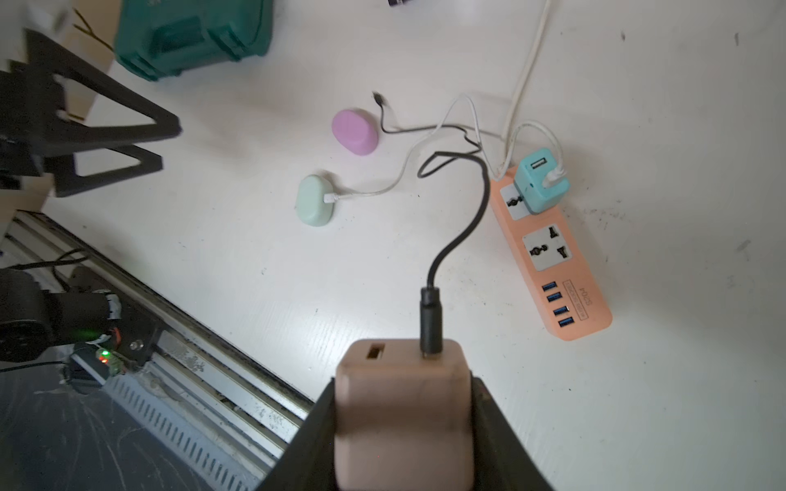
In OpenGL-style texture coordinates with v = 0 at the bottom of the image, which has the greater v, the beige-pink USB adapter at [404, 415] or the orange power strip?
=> the orange power strip
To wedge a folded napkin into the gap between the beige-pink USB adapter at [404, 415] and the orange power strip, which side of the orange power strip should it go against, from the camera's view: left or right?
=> left
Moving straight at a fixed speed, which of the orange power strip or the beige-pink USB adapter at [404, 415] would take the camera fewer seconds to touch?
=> the beige-pink USB adapter
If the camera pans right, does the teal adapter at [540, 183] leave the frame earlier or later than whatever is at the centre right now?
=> later
